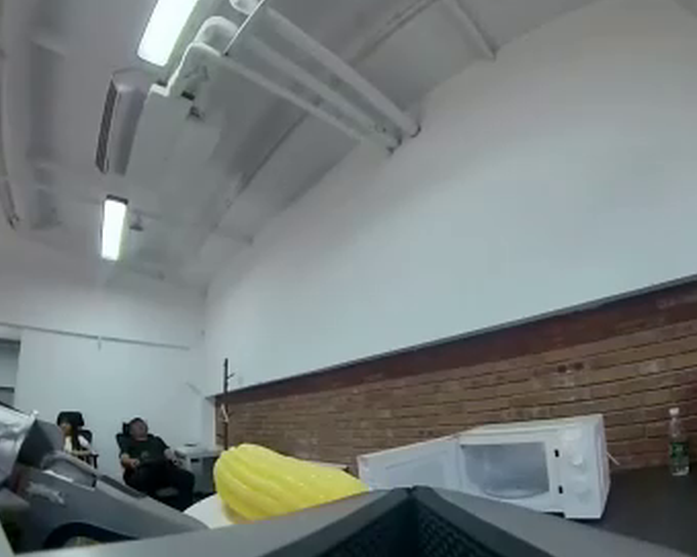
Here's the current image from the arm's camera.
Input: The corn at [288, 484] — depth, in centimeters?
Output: The camera is 16.9cm from the corn at [288, 484].
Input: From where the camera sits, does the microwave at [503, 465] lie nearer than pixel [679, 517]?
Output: No.
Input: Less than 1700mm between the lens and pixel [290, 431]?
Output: No.
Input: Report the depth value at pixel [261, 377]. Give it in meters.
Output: Pixel [261, 377] sits about 2.798m away.
